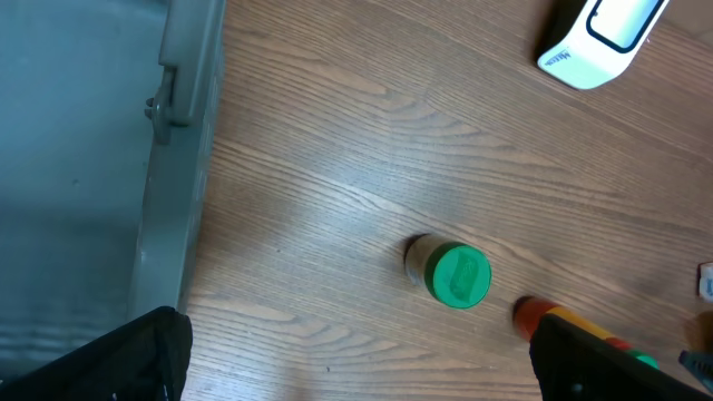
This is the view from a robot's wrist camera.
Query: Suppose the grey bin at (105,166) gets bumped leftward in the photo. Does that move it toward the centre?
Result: No.
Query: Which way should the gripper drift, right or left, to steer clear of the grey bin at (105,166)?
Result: Right.
